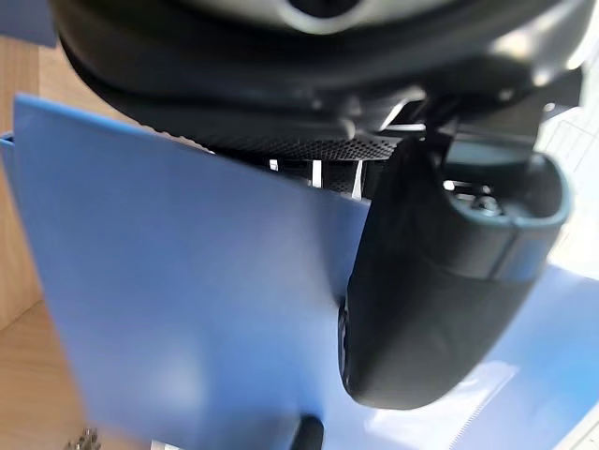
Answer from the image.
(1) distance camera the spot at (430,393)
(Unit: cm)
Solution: About 7.2 centimeters
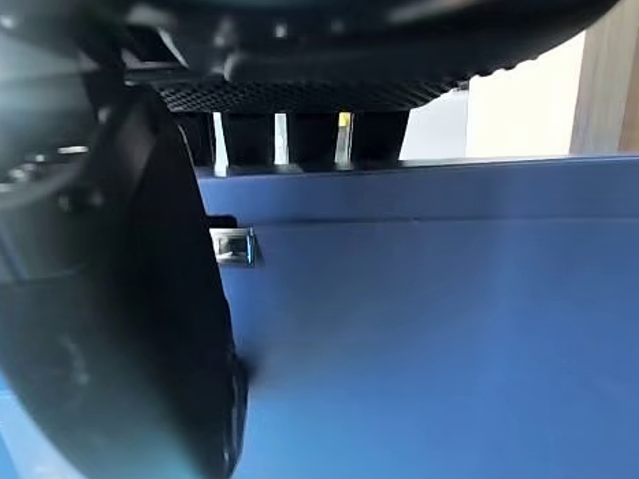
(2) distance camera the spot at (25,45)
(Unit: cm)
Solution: About 4.8 centimeters
